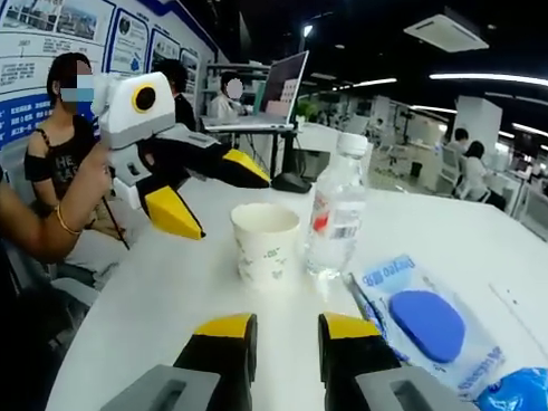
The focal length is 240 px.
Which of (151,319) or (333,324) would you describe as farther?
(151,319)

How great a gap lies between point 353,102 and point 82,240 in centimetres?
568.7

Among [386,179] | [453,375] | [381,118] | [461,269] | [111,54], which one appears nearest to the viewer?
[453,375]

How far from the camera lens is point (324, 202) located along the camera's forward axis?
248 mm

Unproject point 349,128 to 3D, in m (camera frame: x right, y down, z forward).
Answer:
(0.918, -0.937, 2.679)

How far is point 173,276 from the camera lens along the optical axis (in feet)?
0.864

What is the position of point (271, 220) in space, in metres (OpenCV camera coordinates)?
(-0.002, 0.017, 0.271)

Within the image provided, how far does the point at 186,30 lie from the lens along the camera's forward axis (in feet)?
8.565

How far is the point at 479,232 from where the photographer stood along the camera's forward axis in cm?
44.9

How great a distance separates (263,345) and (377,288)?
15.1 centimetres

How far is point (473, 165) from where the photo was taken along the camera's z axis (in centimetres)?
219.4

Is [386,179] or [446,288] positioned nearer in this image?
[446,288]

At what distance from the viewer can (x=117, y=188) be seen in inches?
6.49

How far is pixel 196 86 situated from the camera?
12.263 ft

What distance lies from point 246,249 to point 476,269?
40.8cm

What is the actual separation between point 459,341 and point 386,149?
4.983 metres

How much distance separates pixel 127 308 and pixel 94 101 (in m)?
0.214

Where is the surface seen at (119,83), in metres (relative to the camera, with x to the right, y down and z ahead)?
(-0.138, -0.109, 0.157)

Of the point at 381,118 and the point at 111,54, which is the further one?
the point at 381,118

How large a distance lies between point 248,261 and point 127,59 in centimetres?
232.8

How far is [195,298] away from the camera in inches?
9.32

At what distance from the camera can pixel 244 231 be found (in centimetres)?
22.4

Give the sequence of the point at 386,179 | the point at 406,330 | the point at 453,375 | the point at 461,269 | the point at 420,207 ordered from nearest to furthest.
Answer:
the point at 453,375
the point at 406,330
the point at 461,269
the point at 420,207
the point at 386,179
